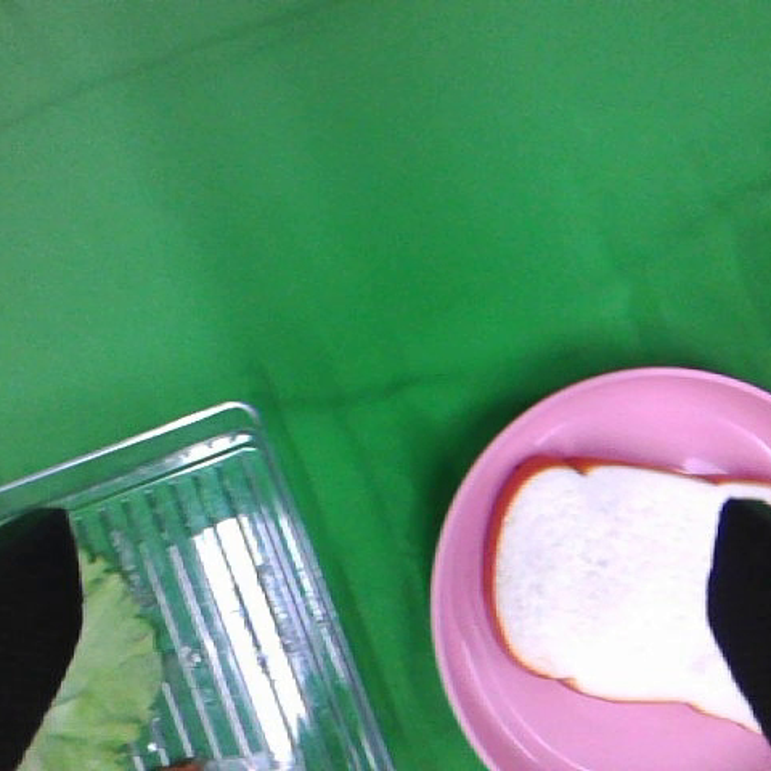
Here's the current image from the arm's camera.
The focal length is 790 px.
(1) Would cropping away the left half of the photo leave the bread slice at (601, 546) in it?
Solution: yes
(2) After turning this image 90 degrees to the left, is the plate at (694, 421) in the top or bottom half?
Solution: top
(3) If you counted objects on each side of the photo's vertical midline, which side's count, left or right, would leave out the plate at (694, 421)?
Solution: left
